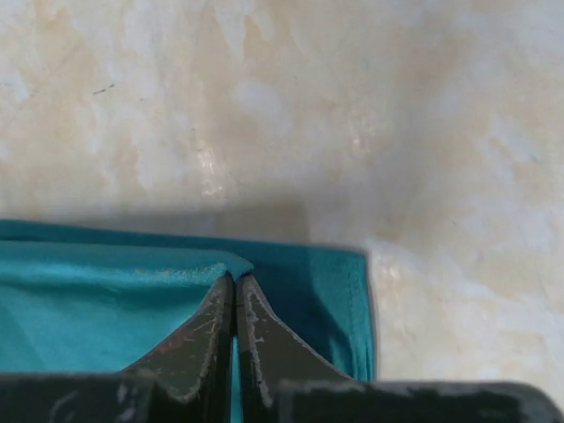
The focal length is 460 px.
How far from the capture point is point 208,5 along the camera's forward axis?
164 millimetres

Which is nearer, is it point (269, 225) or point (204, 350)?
point (204, 350)

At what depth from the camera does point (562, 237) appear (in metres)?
0.146

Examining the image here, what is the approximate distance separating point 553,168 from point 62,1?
0.630ft

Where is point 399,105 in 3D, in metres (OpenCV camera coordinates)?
(0.037, -0.034, 0.152)

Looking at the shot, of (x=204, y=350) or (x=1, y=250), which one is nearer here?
(x=204, y=350)

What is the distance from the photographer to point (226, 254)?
189 mm

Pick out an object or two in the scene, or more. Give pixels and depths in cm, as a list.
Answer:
- napkin [62,302]: 22.5 cm

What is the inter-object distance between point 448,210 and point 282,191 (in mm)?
59

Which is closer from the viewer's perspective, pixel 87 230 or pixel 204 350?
pixel 204 350

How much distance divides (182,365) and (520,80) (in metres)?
0.123

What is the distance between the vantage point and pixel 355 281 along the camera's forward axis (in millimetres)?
175

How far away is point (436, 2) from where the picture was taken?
0.457 ft

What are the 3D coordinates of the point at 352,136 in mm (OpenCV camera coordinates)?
(24, -25, 160)

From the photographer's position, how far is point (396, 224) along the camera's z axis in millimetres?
164

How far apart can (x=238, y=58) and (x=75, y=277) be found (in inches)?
4.97

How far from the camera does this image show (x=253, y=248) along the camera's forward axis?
18.7 centimetres

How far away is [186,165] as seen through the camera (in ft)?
0.619
